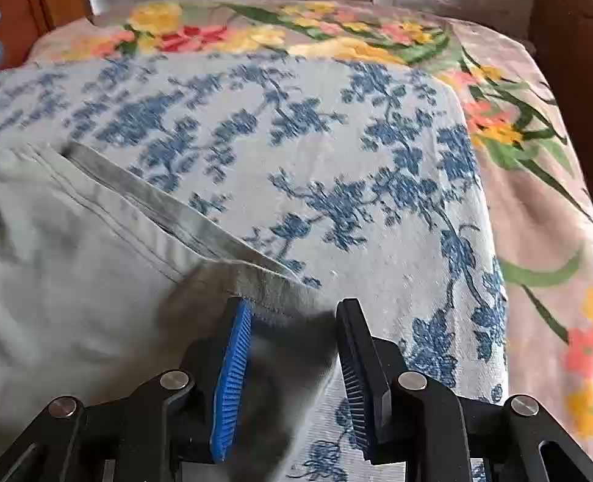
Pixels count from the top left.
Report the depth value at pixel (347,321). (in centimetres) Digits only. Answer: 10.3
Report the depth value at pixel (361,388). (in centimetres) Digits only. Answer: 7.8
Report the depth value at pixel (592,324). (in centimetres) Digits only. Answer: 43.2
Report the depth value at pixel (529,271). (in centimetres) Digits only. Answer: 49.9
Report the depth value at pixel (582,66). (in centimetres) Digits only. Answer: 118.3
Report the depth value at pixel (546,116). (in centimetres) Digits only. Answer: 75.5
